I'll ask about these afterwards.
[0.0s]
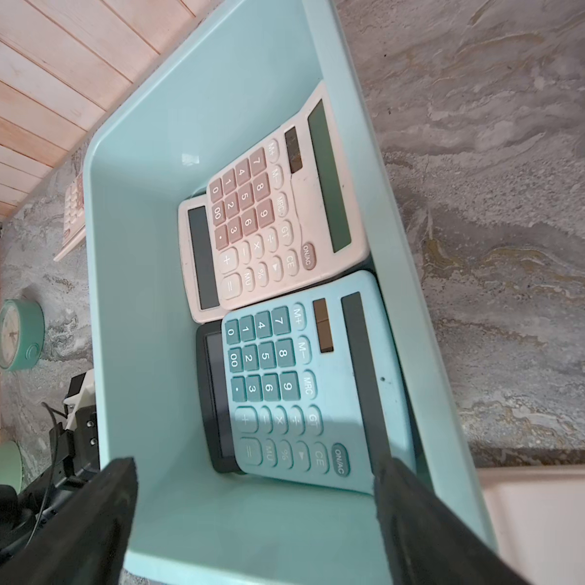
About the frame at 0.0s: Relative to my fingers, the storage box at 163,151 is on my left.
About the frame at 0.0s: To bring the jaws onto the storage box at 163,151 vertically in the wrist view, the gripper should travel sixty millimetres up.
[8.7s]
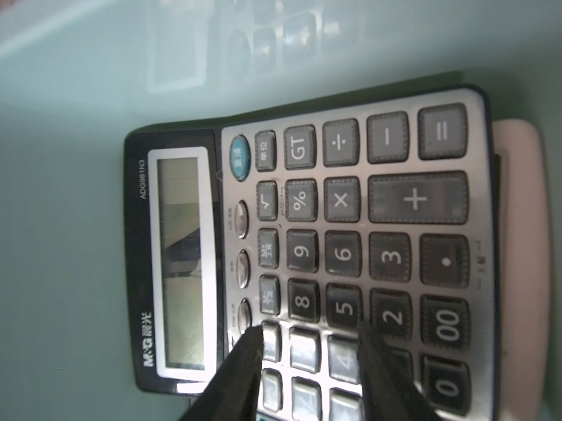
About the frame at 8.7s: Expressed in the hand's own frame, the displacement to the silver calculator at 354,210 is sixteen millimetres right, forty millimetres up and twenty-four millimetres forward.
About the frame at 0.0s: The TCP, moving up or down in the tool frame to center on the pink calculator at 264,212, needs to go twenty-two millimetres up.
